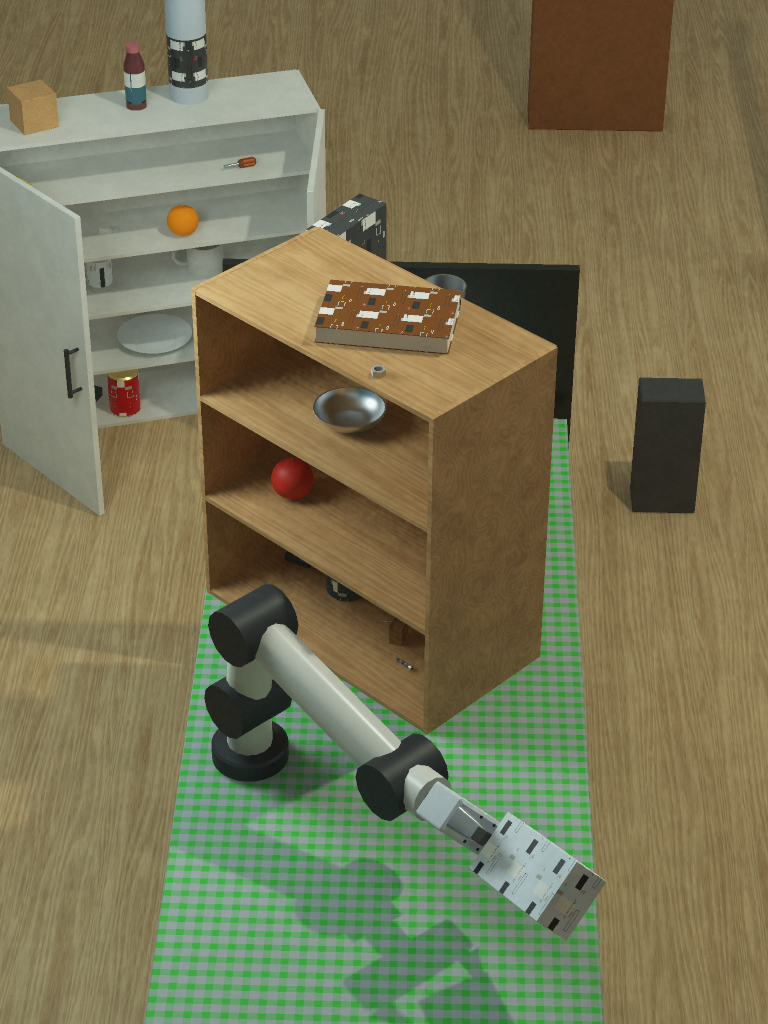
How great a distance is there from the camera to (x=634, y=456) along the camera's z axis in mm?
5262

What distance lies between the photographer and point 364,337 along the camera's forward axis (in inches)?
136.78

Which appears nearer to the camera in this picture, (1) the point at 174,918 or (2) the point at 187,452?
(1) the point at 174,918

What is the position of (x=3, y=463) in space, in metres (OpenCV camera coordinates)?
(-0.879, -0.112, 5.438)

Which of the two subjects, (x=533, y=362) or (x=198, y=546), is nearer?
(x=533, y=362)

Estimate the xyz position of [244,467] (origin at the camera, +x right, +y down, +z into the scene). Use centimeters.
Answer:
(-23.0, -7.3, 388.6)

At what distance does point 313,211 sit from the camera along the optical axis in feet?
16.220

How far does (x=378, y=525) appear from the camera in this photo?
3.781 meters

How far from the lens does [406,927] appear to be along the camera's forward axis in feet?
10.999

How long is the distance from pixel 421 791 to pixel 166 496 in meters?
2.157

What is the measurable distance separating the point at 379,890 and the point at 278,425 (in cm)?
74.5

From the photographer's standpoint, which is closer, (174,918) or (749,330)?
(174,918)

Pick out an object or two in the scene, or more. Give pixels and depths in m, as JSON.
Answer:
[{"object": "bowl", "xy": [349, 409], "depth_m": 3.692}, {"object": "box", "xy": [537, 876], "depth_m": 3.111}]

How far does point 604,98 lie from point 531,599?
328.8 centimetres

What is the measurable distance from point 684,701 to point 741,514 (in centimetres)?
66.8

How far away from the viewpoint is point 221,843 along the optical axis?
3487 mm

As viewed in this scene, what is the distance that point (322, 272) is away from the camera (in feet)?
11.993

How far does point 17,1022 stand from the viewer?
4086mm
